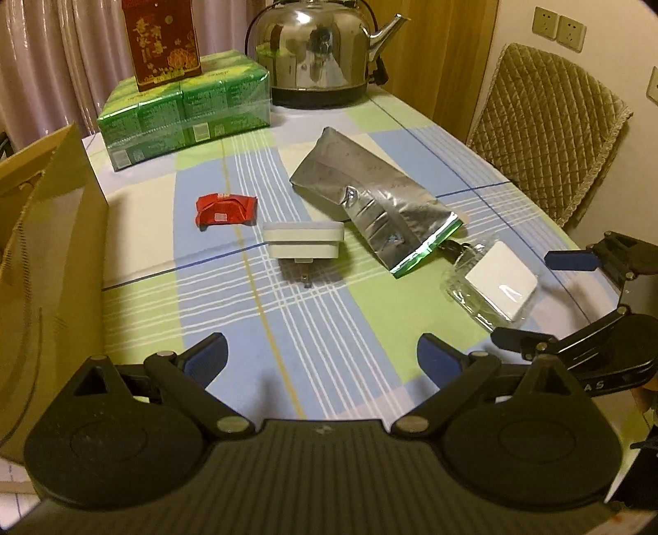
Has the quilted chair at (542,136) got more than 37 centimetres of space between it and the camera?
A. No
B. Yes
B.
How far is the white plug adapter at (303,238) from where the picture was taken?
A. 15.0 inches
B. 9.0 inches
B.
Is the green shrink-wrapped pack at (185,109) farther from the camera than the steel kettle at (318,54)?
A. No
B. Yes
A.
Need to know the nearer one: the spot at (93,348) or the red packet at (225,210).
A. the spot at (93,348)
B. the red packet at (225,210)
A.
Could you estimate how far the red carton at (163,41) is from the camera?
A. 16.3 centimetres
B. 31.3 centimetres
B.
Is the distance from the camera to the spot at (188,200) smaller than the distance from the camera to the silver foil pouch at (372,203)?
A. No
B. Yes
A.
